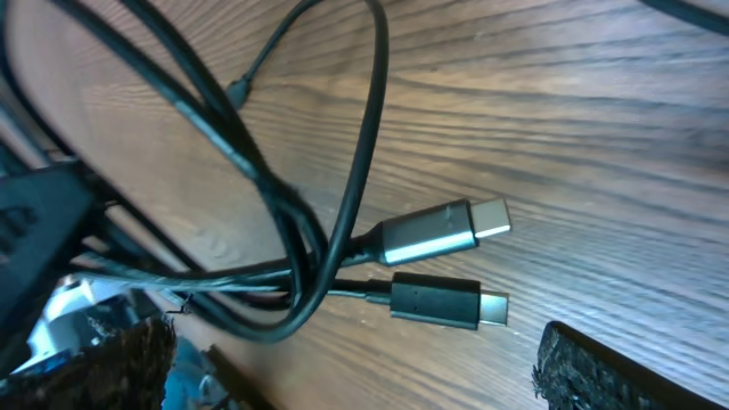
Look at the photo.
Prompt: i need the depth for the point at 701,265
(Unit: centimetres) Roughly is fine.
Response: 12 centimetres or so.

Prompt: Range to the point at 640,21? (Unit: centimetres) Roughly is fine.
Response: Roughly 11 centimetres from the viewpoint.

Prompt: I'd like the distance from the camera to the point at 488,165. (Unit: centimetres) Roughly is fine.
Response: Somewhere near 16 centimetres.

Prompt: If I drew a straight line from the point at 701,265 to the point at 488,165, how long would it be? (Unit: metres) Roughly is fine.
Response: Around 0.08 metres.

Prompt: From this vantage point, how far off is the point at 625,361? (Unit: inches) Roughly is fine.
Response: Around 3 inches.

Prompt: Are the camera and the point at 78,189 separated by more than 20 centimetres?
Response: No.

